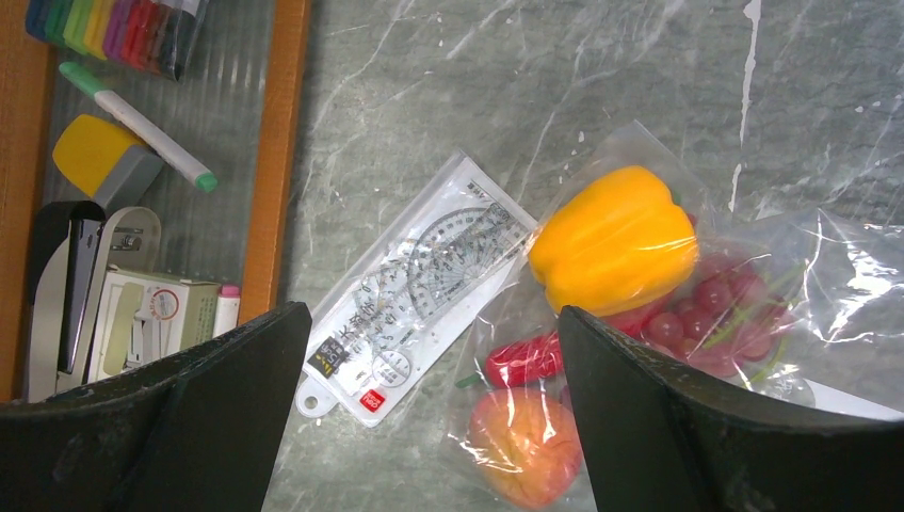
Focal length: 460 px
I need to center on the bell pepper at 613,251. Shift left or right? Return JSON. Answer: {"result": "right"}
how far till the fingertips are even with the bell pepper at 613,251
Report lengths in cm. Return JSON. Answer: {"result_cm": 6.6}
